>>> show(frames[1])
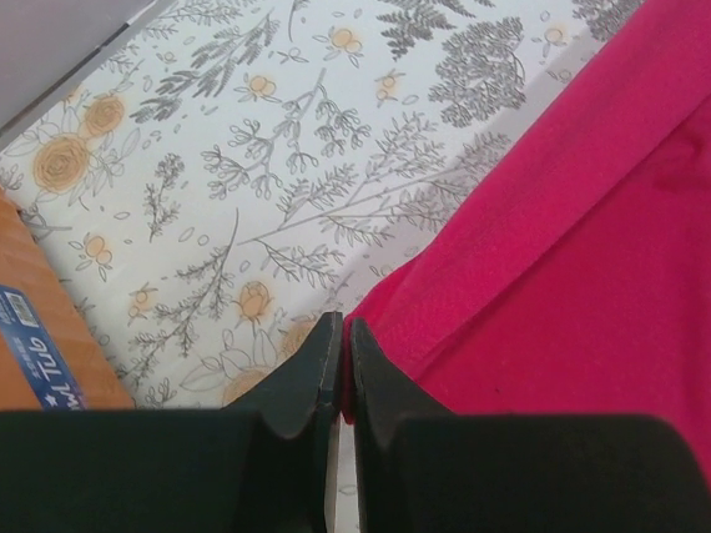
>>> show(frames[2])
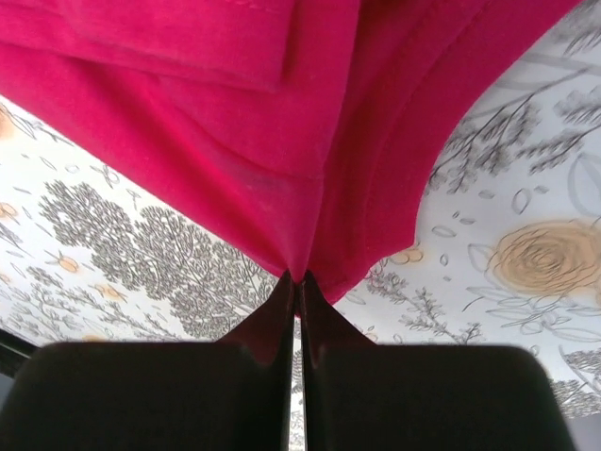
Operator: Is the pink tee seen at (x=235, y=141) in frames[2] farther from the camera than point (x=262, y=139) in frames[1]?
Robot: no
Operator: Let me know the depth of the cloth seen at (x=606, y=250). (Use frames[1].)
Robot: 23.0 cm
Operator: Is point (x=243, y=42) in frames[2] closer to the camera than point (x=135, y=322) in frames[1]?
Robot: yes
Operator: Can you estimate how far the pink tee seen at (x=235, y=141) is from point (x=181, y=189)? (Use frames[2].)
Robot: 3.4 cm
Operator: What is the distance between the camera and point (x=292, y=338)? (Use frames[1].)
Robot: 25.7 cm
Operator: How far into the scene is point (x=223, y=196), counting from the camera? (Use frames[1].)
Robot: 28.3 cm
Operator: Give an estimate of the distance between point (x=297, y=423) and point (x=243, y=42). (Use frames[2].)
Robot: 9.5 cm
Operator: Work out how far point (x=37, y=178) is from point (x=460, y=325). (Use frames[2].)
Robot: 21.2 cm
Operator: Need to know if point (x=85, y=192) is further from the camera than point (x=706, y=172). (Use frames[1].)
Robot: yes
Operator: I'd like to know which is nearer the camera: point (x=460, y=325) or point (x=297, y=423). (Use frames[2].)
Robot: point (x=297, y=423)
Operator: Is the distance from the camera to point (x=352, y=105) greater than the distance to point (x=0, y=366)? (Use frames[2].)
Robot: no
